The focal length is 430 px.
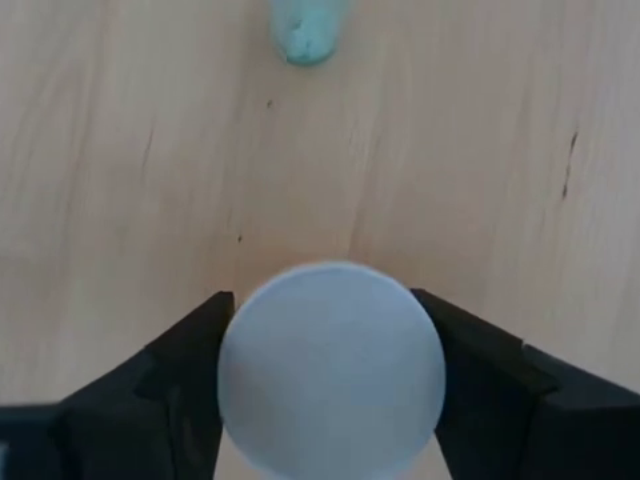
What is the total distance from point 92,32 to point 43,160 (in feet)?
0.155

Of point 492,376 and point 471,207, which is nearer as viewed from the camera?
point 492,376

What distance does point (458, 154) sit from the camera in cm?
14.7

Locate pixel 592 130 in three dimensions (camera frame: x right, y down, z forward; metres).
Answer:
(0.089, -0.036, 0.148)

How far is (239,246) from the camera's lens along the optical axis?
0.146 metres

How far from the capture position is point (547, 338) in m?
0.151

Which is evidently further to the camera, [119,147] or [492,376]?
[119,147]

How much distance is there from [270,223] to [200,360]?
7.9cm

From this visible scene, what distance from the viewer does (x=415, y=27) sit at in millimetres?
145

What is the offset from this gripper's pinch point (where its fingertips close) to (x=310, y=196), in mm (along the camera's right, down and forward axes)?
(-5, -32, 36)

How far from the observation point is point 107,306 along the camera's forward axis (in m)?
0.145

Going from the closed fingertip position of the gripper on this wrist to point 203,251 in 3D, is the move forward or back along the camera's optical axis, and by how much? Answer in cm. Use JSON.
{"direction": "forward", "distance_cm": 3.6}

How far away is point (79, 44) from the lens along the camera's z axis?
141 millimetres

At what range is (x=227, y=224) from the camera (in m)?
0.145

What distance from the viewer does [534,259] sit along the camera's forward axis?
15.0 cm

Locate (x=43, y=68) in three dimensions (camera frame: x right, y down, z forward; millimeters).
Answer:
(-95, -59, 140)

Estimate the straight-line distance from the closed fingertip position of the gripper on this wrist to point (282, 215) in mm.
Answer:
47

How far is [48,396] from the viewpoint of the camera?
0.146 m

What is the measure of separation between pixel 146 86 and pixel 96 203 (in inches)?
1.72

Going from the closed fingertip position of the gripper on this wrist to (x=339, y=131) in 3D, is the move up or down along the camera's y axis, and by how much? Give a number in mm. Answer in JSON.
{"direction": "up", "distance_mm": 54}

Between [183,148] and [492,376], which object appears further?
[183,148]

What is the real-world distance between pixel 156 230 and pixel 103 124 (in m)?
0.041

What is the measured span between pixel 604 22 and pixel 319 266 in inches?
5.37

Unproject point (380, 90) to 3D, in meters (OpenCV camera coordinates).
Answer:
(0.020, -0.050, 0.145)

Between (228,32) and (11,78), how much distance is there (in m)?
0.077
